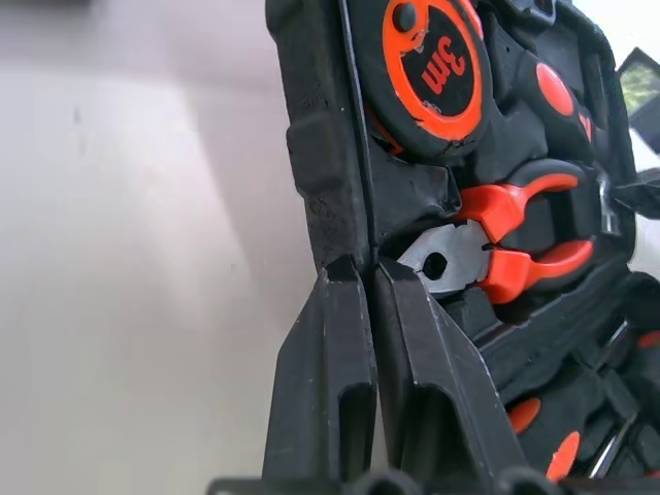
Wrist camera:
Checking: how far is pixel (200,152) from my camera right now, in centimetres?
Measured from the camera, pixel (200,152) is 16.6cm away.
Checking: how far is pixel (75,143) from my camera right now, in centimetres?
Measured from the camera, pixel (75,143) is 13.8cm away.
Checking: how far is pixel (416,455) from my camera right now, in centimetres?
Measured from the camera, pixel (416,455) is 6.4cm away.
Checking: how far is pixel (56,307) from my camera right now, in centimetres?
Measured from the camera, pixel (56,307) is 10.9cm away.
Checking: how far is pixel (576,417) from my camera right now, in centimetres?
Measured from the camera, pixel (576,417) is 15.3cm away.
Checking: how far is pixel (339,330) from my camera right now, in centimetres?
Measured from the camera, pixel (339,330) is 6.8cm away.
